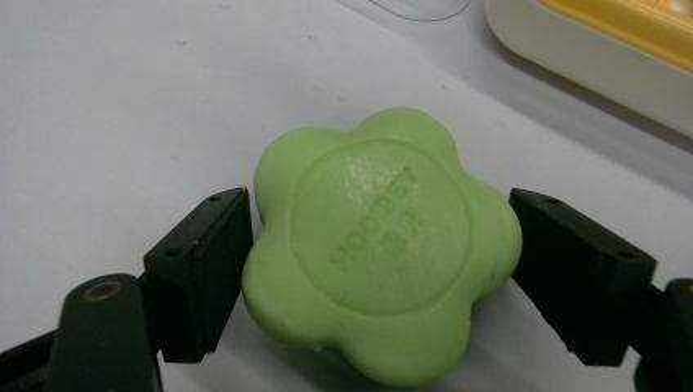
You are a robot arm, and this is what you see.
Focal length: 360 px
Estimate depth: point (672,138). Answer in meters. 0.125
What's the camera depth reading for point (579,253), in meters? 0.070
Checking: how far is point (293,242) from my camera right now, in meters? 0.070
